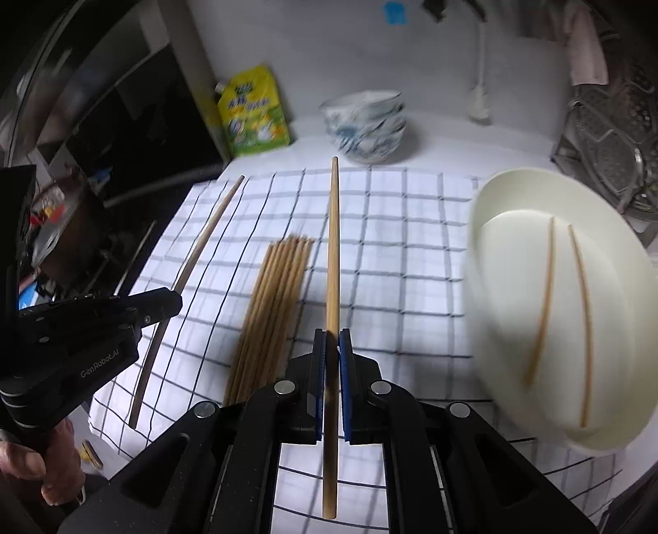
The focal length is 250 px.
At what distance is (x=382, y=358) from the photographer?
0.208 m

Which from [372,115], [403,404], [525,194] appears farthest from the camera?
[372,115]

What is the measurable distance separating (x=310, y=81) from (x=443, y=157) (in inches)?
10.65

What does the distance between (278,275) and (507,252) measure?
24.4 centimetres

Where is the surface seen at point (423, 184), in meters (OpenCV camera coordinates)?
(0.121, -0.123, 0.296)

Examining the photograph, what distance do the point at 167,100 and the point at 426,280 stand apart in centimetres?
52.4

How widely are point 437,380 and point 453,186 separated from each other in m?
0.237

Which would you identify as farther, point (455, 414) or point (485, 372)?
point (485, 372)

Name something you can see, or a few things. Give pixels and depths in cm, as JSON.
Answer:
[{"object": "cream oval tray", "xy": [514, 329], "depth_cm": 17.3}]

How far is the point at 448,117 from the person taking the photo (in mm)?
354

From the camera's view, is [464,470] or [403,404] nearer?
[464,470]

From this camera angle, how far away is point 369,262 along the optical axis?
263 mm

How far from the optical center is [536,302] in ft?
0.586

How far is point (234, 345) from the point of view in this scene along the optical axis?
0.777ft

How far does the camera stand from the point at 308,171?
0.344 m

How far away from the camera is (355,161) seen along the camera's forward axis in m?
0.358

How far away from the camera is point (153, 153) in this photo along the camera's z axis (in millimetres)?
419

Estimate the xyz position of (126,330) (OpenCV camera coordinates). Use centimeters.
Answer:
(-10.1, 2.5, 9.3)
